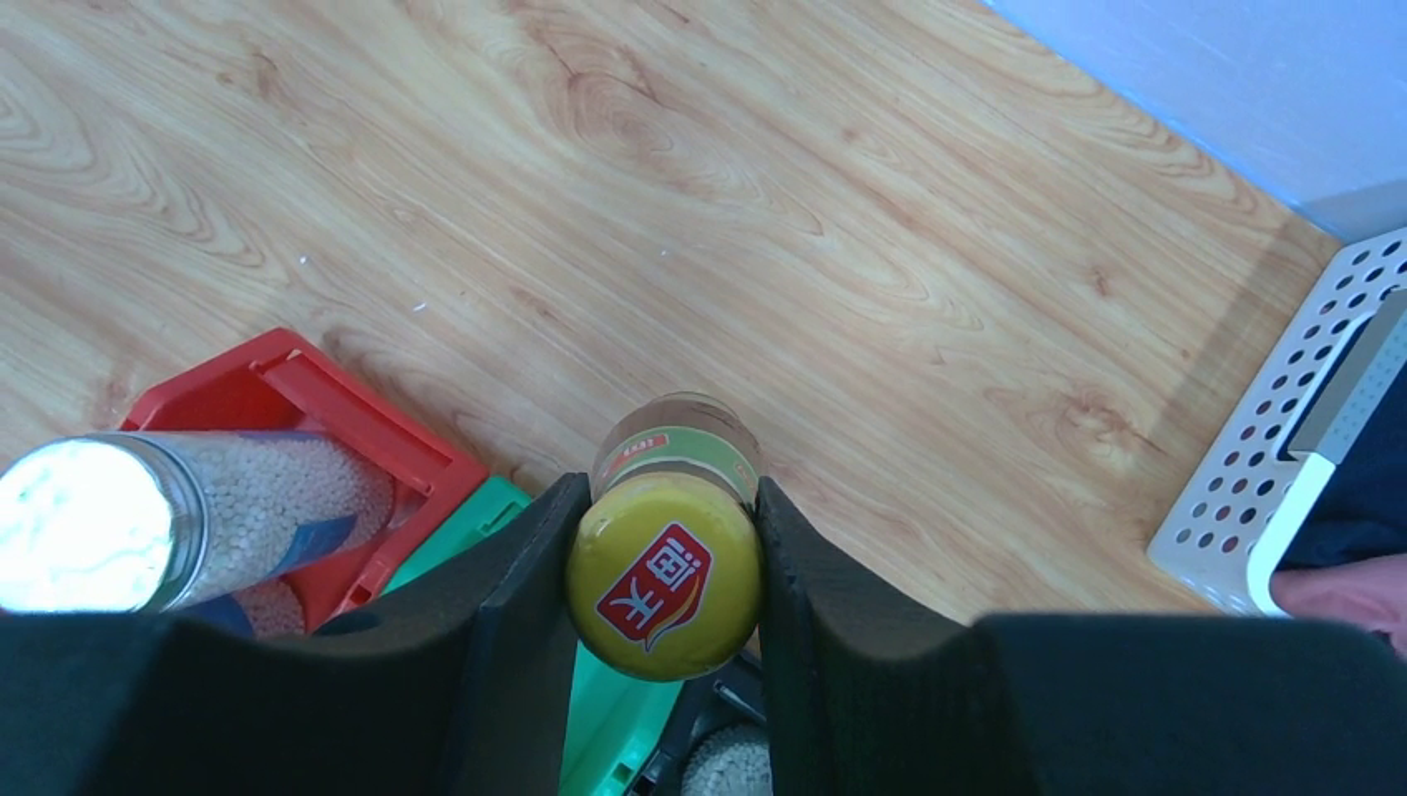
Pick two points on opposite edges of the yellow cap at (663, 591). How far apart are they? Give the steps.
True size ~ 3.3 cm
Opposite edges: (663, 473), (663, 679)
Size in the image = 679 - 473 = 206 px
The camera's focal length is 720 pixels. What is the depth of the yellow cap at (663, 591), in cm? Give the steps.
Distance = focal length * true size / size in the image = 720 * 3.3 / 206 = 11.5 cm
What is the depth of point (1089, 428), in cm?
36.0
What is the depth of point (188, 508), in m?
0.208
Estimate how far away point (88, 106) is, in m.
0.359
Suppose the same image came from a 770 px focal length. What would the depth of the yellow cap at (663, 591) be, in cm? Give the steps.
Distance = focal length * true size / size in the image = 770 * 3.3 / 206 = 12.3 cm
